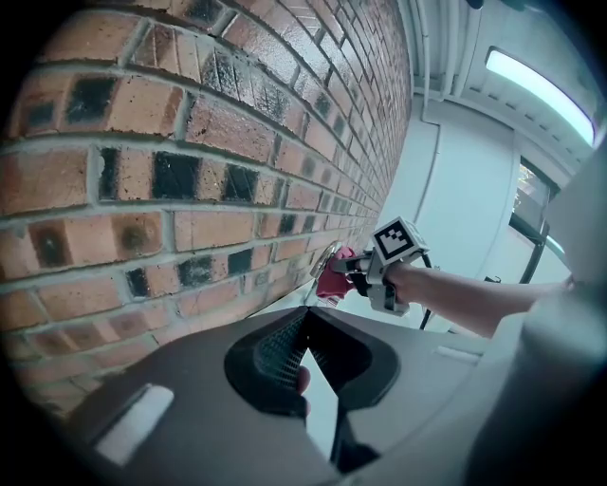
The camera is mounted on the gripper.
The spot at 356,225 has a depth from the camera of 74.1 centimetres.
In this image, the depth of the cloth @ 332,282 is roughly 31.1 centimetres.
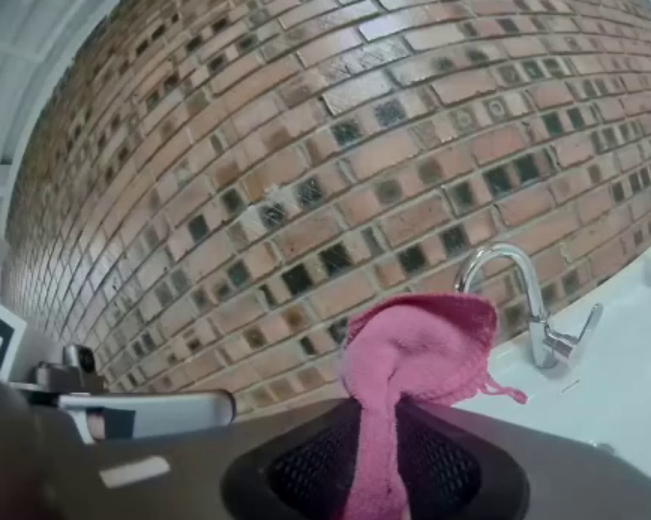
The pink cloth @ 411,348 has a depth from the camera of 9.5 centimetres.
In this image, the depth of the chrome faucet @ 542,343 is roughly 24.3 centimetres.
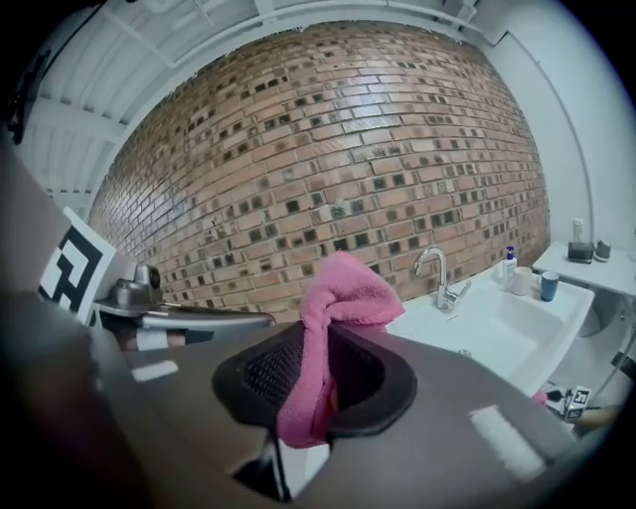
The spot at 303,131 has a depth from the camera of 47.2 centimetres.
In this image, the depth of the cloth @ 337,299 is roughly 10.6 centimetres.
